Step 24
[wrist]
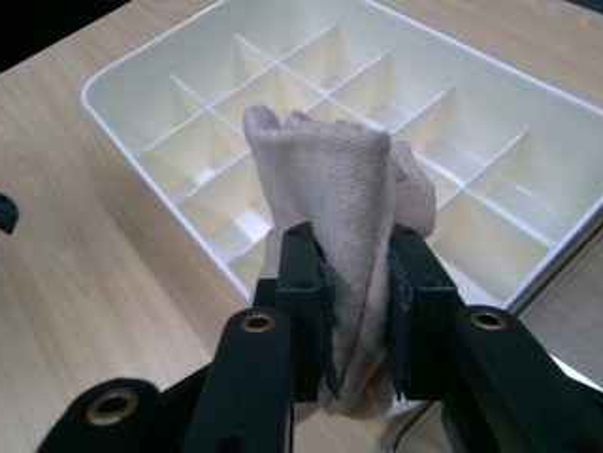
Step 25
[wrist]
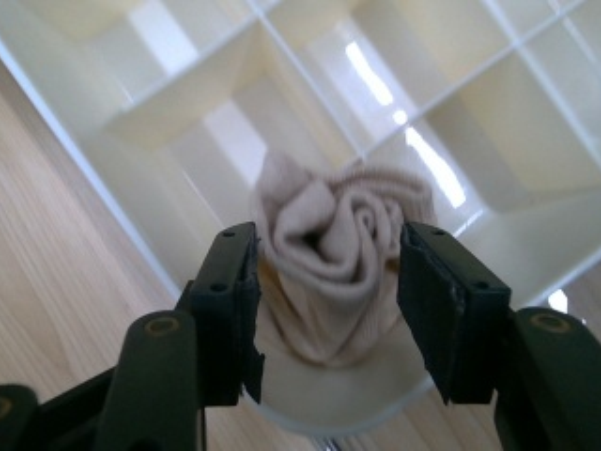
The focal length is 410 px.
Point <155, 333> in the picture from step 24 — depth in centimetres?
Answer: 26.6
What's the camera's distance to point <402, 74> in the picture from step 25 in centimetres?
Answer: 18.3
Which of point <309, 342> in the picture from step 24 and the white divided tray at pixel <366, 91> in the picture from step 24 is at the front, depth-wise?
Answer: point <309, 342> in the picture from step 24
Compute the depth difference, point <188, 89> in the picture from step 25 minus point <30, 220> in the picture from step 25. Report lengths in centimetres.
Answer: -3.2
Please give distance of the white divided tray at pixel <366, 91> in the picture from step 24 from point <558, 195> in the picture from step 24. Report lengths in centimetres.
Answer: 15.2
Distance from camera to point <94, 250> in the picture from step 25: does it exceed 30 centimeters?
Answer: no
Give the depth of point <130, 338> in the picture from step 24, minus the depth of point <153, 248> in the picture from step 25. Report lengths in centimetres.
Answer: 16.0
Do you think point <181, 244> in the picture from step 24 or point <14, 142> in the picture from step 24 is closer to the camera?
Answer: point <181, 244> in the picture from step 24
